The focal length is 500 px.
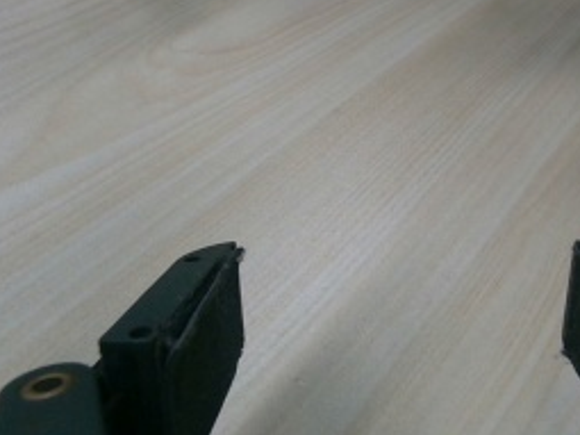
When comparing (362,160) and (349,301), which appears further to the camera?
(362,160)

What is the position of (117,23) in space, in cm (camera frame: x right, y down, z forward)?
(-7.2, -8.2, 22.5)

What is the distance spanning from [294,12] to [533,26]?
0.128m

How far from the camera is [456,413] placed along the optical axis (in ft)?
0.442

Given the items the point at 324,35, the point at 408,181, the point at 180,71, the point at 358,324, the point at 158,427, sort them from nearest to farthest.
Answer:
1. the point at 158,427
2. the point at 358,324
3. the point at 408,181
4. the point at 180,71
5. the point at 324,35

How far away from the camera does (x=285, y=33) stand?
0.231m

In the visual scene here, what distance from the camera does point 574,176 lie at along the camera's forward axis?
0.629 feet

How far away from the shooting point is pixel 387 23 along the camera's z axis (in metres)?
0.242

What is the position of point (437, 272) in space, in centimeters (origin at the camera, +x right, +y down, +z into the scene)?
(5.0, 1.9, 16.2)

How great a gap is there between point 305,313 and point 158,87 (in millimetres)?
110

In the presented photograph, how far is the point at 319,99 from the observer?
0.207 meters

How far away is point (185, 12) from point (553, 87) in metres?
0.175

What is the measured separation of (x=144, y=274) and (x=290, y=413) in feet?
0.199

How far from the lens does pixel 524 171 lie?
19.1 cm

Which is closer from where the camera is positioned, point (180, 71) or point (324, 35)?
point (180, 71)

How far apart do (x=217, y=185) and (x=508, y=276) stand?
10.6cm

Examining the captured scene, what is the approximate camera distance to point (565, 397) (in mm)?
138

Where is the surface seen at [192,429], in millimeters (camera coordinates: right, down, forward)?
(-14, 31, 74)

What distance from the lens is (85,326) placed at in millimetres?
146

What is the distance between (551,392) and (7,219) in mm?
175

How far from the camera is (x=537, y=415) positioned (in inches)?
5.31

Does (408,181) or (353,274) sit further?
(408,181)

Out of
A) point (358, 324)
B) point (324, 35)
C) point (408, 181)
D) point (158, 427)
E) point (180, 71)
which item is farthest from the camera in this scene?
point (324, 35)
